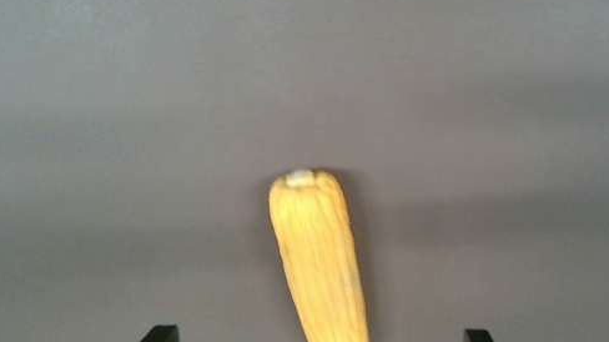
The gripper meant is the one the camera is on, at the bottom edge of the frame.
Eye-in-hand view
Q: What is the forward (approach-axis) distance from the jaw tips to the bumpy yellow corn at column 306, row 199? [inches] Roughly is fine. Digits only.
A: 6
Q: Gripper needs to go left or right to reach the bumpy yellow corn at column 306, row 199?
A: left
